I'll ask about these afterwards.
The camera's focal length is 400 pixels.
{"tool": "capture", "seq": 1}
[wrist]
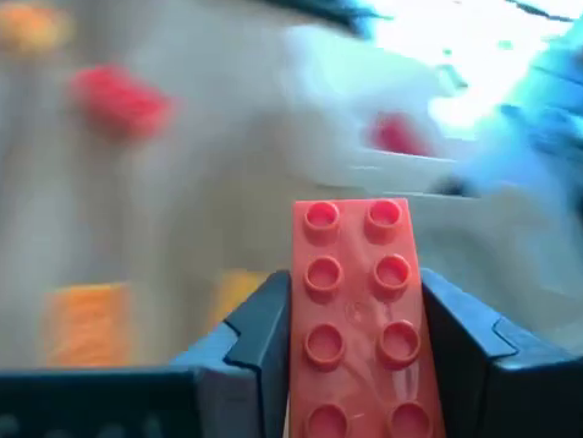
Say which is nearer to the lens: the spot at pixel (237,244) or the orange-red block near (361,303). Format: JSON {"estimate": "orange-red block near (361,303)"}
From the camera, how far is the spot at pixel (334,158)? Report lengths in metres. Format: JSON {"estimate_m": 0.345}
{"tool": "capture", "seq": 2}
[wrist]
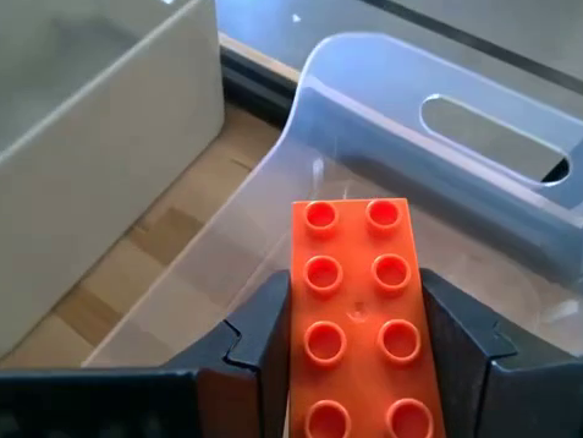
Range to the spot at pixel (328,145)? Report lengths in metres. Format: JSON {"estimate_m": 0.182}
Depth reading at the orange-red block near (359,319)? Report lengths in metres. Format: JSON {"estimate_m": 0.089}
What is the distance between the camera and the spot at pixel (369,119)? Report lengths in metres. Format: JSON {"estimate_m": 0.167}
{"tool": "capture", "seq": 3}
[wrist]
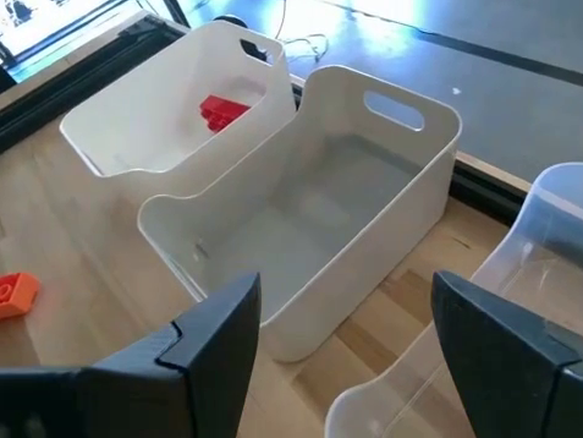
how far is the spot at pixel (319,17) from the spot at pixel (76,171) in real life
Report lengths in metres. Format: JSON {"estimate_m": 2.195}
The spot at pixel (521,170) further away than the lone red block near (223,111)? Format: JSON {"estimate": true}
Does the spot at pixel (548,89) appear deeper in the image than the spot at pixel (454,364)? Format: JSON {"estimate": true}
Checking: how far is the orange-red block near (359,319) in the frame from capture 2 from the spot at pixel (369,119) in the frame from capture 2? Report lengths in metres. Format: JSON {"estimate_m": 0.104}
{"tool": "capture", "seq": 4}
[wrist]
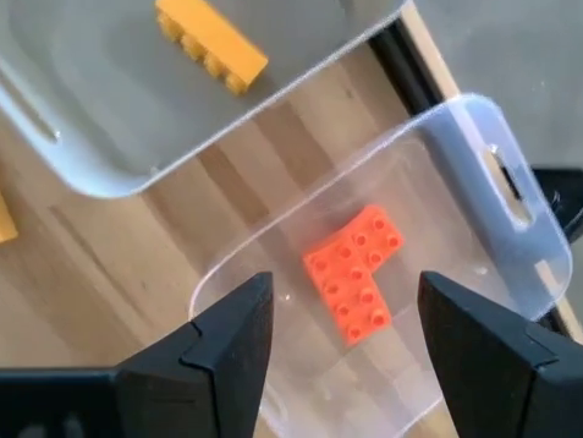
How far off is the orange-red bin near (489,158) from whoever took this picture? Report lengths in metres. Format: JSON {"estimate_m": 0.233}
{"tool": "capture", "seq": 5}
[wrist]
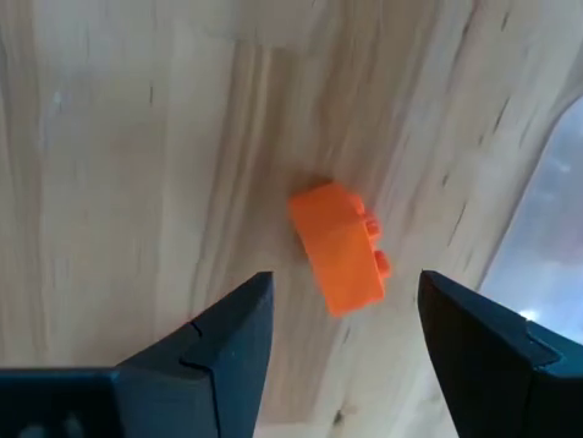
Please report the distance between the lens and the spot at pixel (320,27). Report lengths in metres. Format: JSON {"estimate_m": 0.120}
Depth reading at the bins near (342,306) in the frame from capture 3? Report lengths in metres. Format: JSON {"estimate_m": 0.252}
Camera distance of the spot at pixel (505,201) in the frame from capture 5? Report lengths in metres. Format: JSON {"estimate_m": 0.161}
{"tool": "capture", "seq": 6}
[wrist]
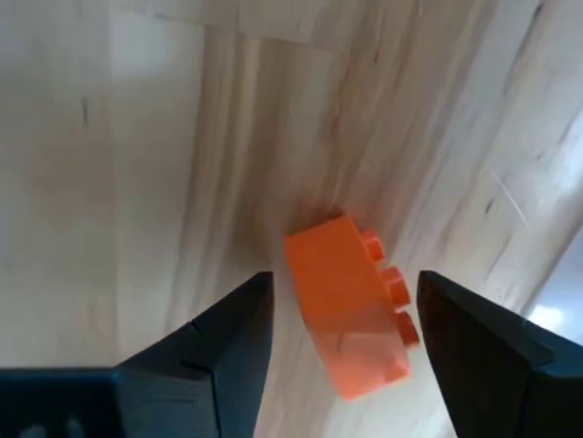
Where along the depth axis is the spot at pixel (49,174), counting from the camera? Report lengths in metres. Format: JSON {"estimate_m": 0.090}
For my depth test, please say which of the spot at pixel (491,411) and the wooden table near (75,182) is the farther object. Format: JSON {"estimate": "wooden table near (75,182)"}
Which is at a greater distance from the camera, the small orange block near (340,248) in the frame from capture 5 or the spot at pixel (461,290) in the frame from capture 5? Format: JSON {"estimate": "small orange block near (340,248) in the frame from capture 5"}
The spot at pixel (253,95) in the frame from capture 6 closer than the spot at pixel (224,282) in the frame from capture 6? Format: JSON {"estimate": true}
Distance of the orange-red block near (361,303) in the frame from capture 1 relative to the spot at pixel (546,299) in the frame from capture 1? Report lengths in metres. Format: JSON {"estimate_m": 0.307}
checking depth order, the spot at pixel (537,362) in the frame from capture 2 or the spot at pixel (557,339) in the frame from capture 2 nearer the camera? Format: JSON {"estimate": "spot at pixel (537,362) in the frame from capture 2"}
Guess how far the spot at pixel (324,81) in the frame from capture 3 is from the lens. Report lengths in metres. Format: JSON {"estimate_m": 0.316}
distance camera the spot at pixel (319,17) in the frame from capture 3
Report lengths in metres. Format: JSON {"estimate_m": 2.312}
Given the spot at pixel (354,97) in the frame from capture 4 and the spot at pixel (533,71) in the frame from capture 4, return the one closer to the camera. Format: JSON {"estimate": "spot at pixel (354,97) in the frame from capture 4"}
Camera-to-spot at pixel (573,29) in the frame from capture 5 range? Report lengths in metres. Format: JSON {"estimate_m": 0.133}
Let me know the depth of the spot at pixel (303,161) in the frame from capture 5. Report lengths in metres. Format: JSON {"estimate_m": 0.138}
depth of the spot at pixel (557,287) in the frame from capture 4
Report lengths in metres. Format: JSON {"estimate_m": 0.234}
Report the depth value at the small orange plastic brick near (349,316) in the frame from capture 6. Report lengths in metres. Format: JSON {"estimate_m": 0.089}
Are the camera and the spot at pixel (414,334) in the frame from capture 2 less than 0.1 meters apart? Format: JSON {"estimate": true}
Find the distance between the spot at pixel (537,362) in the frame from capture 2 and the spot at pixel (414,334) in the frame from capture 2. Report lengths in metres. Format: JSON {"estimate_m": 0.028}
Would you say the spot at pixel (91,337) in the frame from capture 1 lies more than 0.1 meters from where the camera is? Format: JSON {"estimate": true}
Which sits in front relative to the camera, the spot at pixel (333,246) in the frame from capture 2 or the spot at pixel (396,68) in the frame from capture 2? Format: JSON {"estimate": "spot at pixel (333,246) in the frame from capture 2"}
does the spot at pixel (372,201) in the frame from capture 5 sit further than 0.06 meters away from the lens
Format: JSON {"estimate": true}
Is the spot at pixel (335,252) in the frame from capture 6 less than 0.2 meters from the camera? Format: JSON {"estimate": true}
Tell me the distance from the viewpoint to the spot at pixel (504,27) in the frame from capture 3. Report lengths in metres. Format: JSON {"estimate_m": 1.806}
